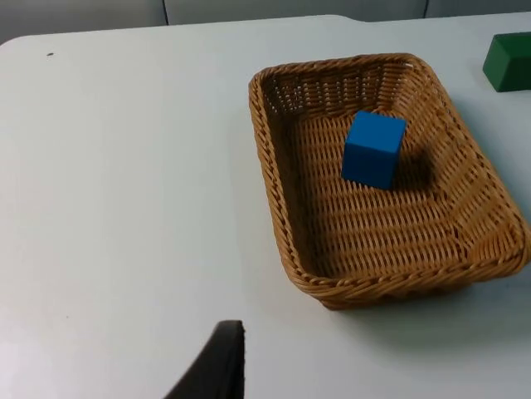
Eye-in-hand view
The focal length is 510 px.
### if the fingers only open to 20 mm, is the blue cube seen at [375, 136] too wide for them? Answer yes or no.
yes

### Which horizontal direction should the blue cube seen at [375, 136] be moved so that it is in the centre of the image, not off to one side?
left

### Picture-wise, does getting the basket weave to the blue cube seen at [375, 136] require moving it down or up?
up

